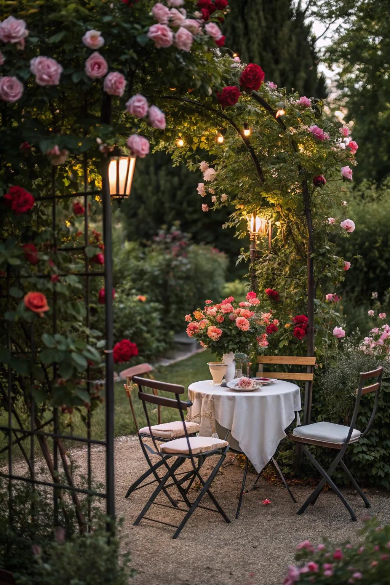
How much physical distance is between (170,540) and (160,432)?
0.76 metres

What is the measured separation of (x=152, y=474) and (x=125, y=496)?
50 centimetres

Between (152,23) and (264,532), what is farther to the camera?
(264,532)

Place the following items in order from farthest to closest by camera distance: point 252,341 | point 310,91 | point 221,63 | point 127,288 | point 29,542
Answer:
1. point 310,91
2. point 127,288
3. point 252,341
4. point 221,63
5. point 29,542

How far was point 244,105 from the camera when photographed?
438 cm

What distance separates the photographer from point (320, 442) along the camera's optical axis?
4266 mm

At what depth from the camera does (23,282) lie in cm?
320

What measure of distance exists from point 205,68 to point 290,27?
11.8 metres

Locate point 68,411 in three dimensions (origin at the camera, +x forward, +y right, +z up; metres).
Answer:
(2.97, -0.63, -0.60)

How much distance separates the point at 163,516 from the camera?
167 inches

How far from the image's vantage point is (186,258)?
38.5ft

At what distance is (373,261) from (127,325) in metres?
4.17

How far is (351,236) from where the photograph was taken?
973 centimetres

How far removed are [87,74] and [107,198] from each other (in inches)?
23.4

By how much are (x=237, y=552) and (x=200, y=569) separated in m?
0.32

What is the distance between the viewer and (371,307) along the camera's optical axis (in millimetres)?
9445

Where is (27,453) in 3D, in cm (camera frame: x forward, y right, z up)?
(570, -160, -154)

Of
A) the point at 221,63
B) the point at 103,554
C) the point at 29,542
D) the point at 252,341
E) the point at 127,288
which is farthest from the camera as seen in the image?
the point at 127,288

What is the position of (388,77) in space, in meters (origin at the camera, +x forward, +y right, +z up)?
(11.88, 3.86, 4.30)

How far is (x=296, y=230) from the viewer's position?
5.31 meters

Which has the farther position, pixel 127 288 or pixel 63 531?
pixel 127 288

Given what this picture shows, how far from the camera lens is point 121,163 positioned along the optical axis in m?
3.66

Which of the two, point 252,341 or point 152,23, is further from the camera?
point 252,341
